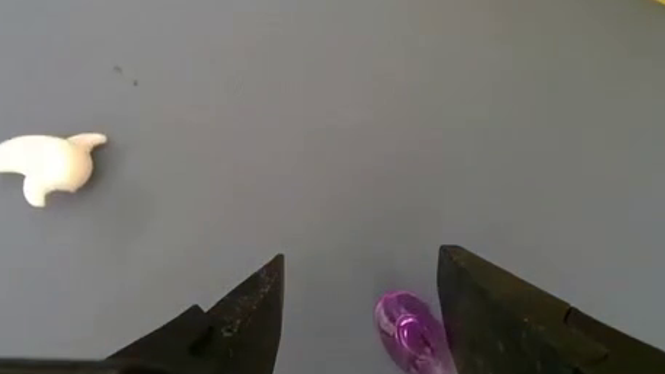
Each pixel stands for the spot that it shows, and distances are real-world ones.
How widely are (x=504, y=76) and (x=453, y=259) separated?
6.1 cm

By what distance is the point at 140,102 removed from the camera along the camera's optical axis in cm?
13.4

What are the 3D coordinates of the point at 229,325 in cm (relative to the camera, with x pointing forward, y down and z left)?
(6.6, 2.0, 1.5)

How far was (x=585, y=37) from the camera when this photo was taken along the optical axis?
133mm

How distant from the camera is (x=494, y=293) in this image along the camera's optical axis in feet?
0.27

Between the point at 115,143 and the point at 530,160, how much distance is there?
11.4 centimetres

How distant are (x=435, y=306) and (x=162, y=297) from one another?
0.232ft

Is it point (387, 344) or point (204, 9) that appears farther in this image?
point (204, 9)

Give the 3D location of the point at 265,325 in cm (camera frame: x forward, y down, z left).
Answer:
(8.1, 2.4, 1.2)

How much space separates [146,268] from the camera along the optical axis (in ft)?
0.40

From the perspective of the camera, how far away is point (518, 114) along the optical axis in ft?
0.42

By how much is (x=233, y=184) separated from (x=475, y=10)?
0.08 metres

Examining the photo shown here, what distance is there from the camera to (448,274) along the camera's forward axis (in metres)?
0.10

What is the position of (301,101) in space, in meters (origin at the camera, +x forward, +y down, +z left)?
(0.132, -0.024, 0.009)

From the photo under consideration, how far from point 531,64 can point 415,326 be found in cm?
7.8

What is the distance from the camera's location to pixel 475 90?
0.13m

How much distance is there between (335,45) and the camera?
13.5 cm

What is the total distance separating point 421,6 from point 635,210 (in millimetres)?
78

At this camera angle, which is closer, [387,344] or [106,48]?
[387,344]

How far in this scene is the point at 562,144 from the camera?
12.7 centimetres
